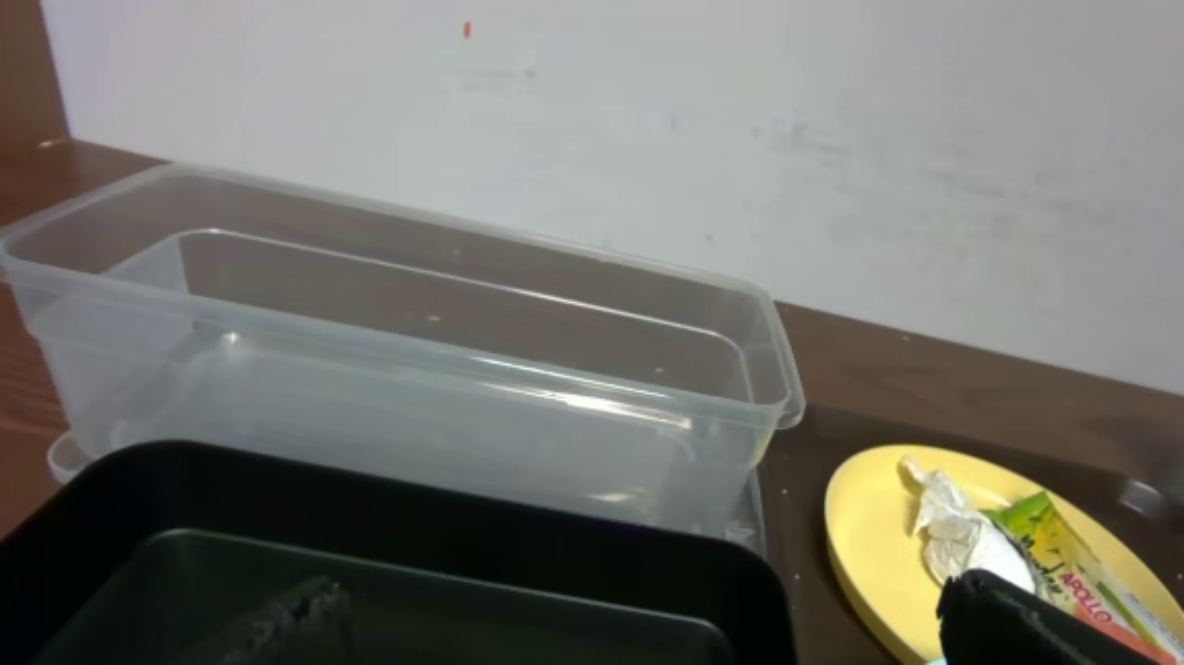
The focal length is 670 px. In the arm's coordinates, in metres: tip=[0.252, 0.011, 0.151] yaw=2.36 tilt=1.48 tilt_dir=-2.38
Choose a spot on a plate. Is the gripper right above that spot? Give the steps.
Plate: pixel (889, 585)
Spot straight below the gripper: below the image
Offset right in the image ≈ 0.162 m
Offset up in the image ≈ 0.165 m
Image right, in the arm's axes = (cos(yaw), sin(yaw)) = (cos(2.36), sin(2.36)) = (-0.710, 0.704)
Image up, in the arm's axes = (-sin(yaw), cos(yaw)) = (-0.704, -0.710)
Move = offset right × image right + offset up × image up = 0.162 × (-0.710, 0.704) + 0.165 × (-0.704, -0.710) = (-0.231, -0.003) m
Goal = tip + move = (0.252, 0.011) + (-0.231, -0.003) = (0.021, 0.008) m
Distance to move = √((-0.231)² + (-0.003)²) = 0.231 m
Lined up (within 0.02 m)? 0.231 ≥ 0.02, so no
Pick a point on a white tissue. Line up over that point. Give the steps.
White tissue: pixel (972, 546)
Spot straight below the gripper: below the image
Offset right in the image ≈ 0.196 m
Offset up in the image ≈ 0.172 m
Image right, in the arm's axes = (cos(yaw), sin(yaw)) = (cos(2.36), sin(2.36)) = (-0.710, 0.704)
Image up, in the arm's axes = (-sin(yaw), cos(yaw)) = (-0.704, -0.710)
Move = offset right × image right + offset up × image up = 0.196 × (-0.710, 0.704) + 0.172 × (-0.704, -0.710) = (-0.260, 0.016) m
Goal = tip + move = (0.252, 0.011) + (-0.260, 0.016) = (-0.008, 0.027) m
Distance to move = √((-0.260)² + 0.016²) = 0.260 m
Lined up before the move (within 0.02 m)? 0.260 ≥ 0.02, so no
